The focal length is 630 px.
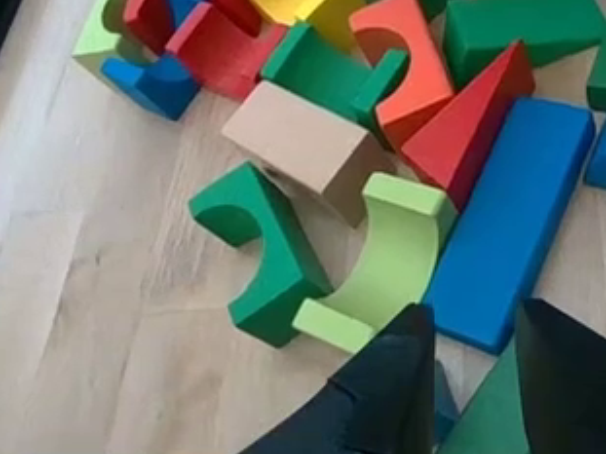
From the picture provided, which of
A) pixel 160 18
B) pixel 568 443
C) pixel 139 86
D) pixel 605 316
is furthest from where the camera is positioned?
pixel 160 18

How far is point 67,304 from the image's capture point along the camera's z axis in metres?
0.30

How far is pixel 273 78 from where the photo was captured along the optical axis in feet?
0.87

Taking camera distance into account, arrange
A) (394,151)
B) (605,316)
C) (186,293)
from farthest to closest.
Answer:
(186,293)
(394,151)
(605,316)

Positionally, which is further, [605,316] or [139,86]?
[139,86]

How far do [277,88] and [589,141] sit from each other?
0.401 feet

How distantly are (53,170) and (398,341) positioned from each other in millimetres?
302

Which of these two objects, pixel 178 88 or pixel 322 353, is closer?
pixel 322 353

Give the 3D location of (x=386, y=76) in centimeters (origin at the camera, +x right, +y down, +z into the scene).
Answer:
(3.2, -5.6, 23.5)

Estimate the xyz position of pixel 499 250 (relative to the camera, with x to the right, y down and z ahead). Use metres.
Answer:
(0.065, 0.008, 0.200)

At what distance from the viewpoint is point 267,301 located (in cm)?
21.6

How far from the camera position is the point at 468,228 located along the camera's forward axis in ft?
0.68

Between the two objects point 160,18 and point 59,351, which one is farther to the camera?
point 160,18

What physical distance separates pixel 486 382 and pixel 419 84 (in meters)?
0.11

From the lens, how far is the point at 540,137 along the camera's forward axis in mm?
209

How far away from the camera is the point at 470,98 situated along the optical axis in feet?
0.70

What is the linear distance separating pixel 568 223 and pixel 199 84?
19.5 cm

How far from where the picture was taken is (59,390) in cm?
28.4

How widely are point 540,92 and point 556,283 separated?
7.9 centimetres

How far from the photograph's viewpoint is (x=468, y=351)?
0.20m

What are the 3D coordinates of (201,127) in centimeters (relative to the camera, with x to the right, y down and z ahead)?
(-4.6, -4.7, 31.5)

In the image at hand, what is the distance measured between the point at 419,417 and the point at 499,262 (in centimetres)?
13.2

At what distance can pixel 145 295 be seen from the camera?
28.4 cm
